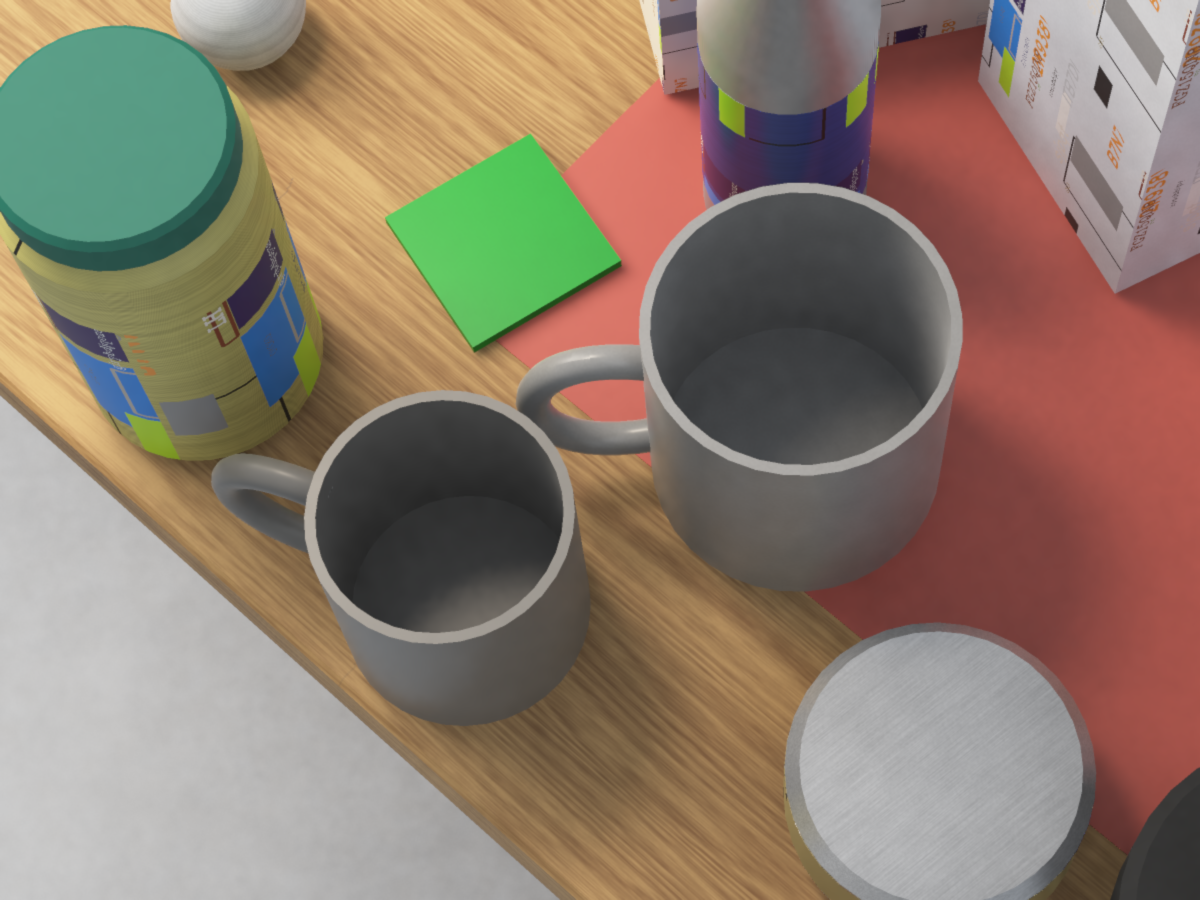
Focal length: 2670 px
I'd like the distance from the camera to the mug at (782, 378).
Answer:
0.810 m
Say the depth of the jar at (156, 241).
Answer:
0.687 m
how about the tile at (503, 242), is it farther than 1 m from the camera
Yes or no?
Answer:
No
camera to the can at (938, 770) distance pls
Answer:
0.729 m
How much farther from the viewer is the spot at pixel (18, 530) than the spot at pixel (501, 180)?
Answer:
0.783 m
how far away is the spot at pixel (149, 779) from the camera in this shot
Answer:
1.560 m
Between the spot at pixel (167, 265) and the jar at (156, 241), what's the distance?
Answer:
0.014 m
Tell me the distance between the mug at (782, 378) and the can at (938, 770).
Answer:
0.141 m
